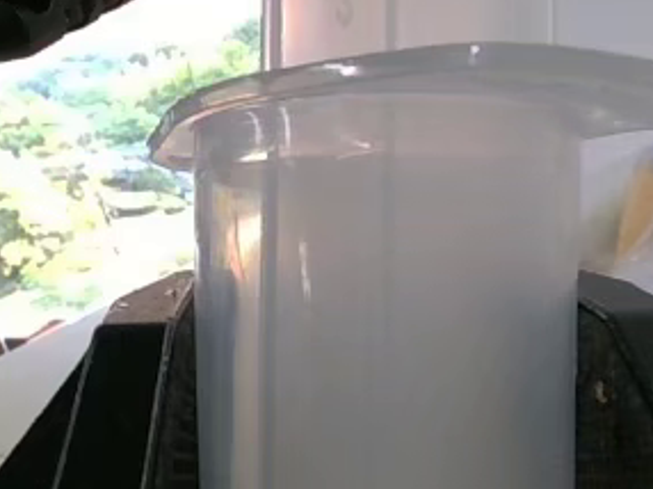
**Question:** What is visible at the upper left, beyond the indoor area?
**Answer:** There is a bright, overexposed view of green foliage.

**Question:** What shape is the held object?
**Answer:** It is a cylinder with a wide, flat rim flaring out at the top.

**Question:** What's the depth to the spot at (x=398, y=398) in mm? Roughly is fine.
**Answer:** 74 millimetres

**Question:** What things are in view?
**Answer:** A translucent plastic container, black gripper fingers, bright greenery, a pale background

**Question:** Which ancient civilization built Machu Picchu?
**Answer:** The Inca civilization built Machu Picchu.

